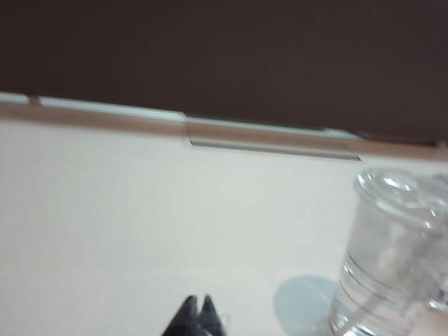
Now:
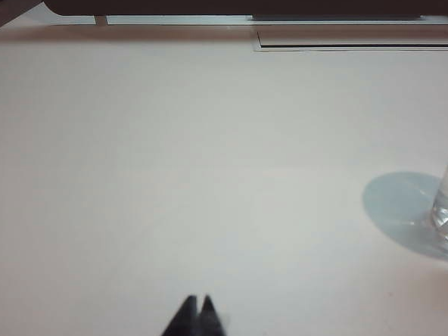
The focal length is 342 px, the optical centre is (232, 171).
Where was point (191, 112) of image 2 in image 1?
[119, 206]
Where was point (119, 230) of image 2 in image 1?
out of view
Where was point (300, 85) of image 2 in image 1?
[224, 185]
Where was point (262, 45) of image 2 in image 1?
[192, 143]
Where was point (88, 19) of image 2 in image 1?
[21, 99]
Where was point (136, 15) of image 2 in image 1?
[72, 101]
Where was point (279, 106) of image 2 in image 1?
[204, 204]
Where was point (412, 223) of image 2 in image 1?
[314, 328]
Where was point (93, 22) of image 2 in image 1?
[26, 102]
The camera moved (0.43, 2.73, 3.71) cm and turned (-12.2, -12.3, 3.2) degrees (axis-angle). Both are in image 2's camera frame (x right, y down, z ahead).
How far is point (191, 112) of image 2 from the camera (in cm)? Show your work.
Same point in image 1: (119, 206)
Lens distortion: small
Corrected for the turn = (119, 206) rotated by (12.2, 12.3, -3.2) degrees = (196, 137)
Parallax in y = 137 − 112 = 25 px
Pixels from centre = 137 − 171 = -34 px
Depth = (focal length × move down − pixels from centre × move ahead) / parallax = (342 × 2.73 − (-34) × 3.71) / 25 = (933.66 − (-126.14)) / 25 = 1059.8 / 25 = 42.4 cm
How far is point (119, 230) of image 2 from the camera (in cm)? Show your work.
Same point in image 1: out of view, so can't triangulate
Depth by eye ≈ 27.6 cm
